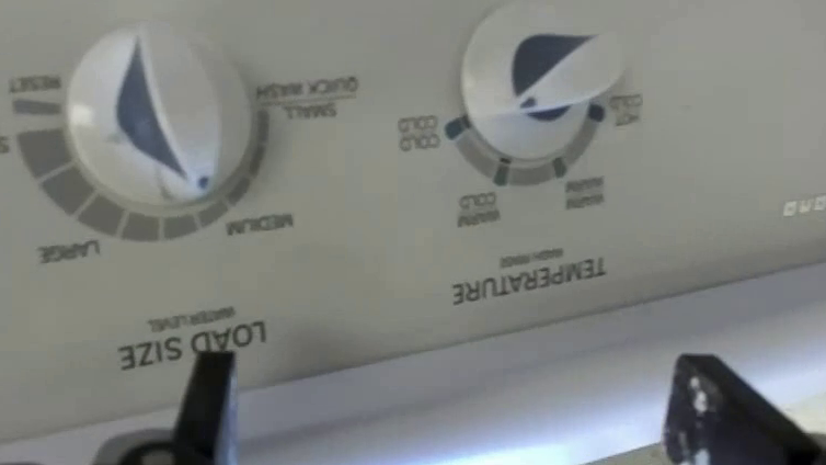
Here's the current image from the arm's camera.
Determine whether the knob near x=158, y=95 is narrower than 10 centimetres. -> yes
